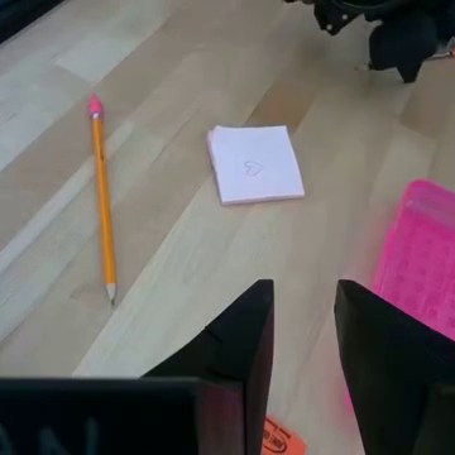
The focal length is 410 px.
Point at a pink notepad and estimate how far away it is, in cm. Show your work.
Position in the image: (255, 166)
Edge pixels: (214, 166), (294, 158)
Span in pixels = sqrt((294 - 214)^2 + (166 - 158)^2) = 80 px
Actual span ≈ 7.5 cm
Distance = focal length * actual span / span in pixels = 410 * 7.5 / 80 = 38.4 cm
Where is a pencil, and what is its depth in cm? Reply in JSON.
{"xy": [95, 106], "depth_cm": 36.9}
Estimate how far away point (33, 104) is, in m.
0.36
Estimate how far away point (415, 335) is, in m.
0.07
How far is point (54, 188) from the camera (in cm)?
32.5
